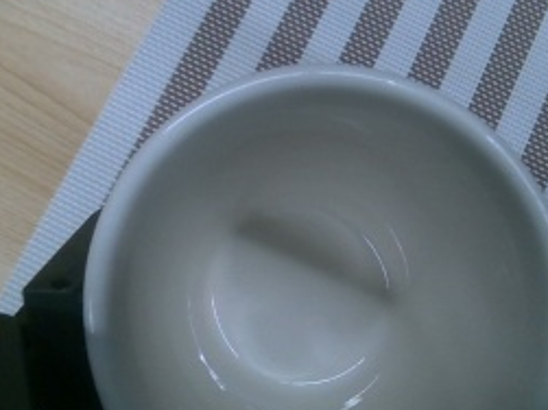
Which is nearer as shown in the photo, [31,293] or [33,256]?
[31,293]

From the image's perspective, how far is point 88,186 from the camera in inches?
5.72

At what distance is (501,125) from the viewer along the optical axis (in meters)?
0.157

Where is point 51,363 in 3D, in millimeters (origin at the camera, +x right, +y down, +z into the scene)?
(-34, 24, 72)

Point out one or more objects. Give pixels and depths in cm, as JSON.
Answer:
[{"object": "cup", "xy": [328, 282], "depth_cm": 11.6}]

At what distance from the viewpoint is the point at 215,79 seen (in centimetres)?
15.1

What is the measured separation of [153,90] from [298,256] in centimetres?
7.3

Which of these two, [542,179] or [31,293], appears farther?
[542,179]

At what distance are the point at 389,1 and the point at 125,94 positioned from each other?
0.304 ft

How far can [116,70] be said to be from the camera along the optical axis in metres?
0.149

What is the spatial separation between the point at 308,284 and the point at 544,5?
13.0 cm

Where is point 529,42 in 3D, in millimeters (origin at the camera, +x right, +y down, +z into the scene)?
(86, -55, 160)

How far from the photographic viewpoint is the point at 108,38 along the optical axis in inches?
5.90

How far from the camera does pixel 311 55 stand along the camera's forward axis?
154mm

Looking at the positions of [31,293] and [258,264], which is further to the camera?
[258,264]

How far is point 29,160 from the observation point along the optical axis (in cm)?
14.5

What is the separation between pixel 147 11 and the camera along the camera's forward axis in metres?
0.151

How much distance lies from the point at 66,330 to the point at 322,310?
0.202ft
